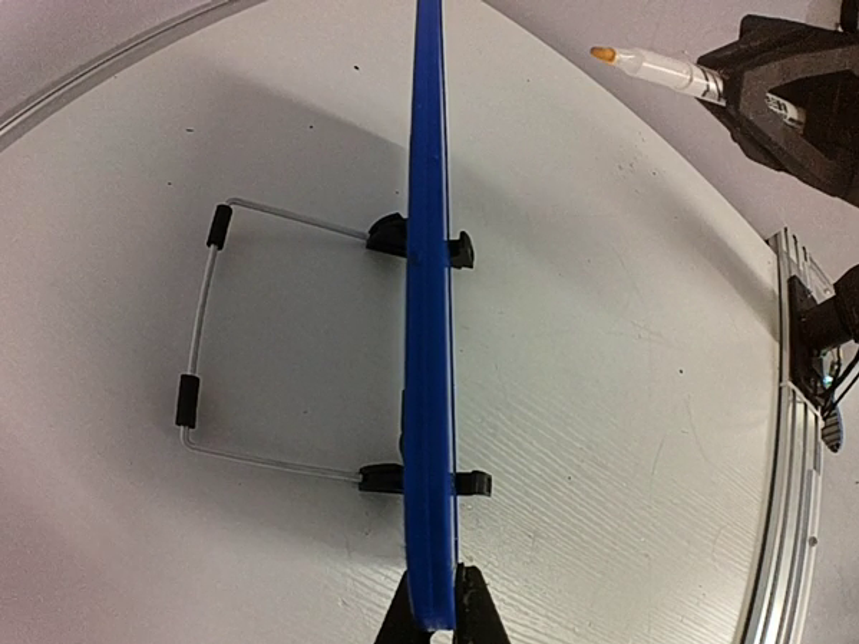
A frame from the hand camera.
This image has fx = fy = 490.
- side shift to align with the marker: Right: 7.0 cm.
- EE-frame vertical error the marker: Up: 10.4 cm.
